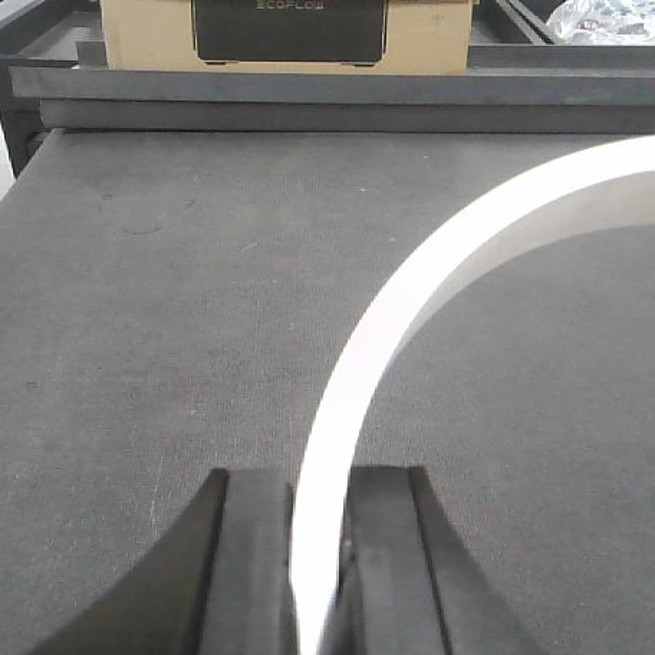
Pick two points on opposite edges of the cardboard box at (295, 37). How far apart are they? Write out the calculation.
Physical size ≈ 46.2 cm
Edges: (105, 37), (468, 37)
Size in pixels = 468 - 105 = 363 px
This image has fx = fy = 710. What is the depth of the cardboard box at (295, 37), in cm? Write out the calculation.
Depth = focal length * physical size / size in pixels = 710 * 46.2 / 363 = 90.4 cm
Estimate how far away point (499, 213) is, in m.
0.128
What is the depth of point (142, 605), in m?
0.076
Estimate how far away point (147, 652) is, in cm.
6.7
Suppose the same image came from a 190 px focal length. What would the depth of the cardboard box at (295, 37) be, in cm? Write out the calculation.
Depth = focal length * physical size / size in pixels = 190 * 46.2 / 363 = 24.2 cm
